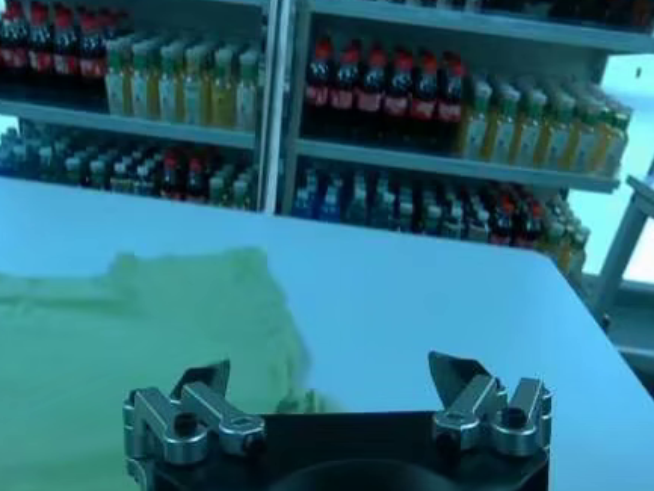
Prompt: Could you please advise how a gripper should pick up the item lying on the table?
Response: Pinch a raised fold or edge of the fabric gently and lift it slowly.

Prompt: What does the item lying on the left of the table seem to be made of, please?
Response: It seems to be made of soft, thin cloth.

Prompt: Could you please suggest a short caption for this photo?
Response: Gripper over a table near drink shelves

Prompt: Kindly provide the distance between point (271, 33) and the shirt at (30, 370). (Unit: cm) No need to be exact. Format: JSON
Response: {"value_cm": 97}

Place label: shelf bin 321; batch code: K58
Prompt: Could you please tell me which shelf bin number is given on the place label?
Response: Shelf bin 321

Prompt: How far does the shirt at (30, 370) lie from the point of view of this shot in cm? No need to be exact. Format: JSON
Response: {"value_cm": 40}

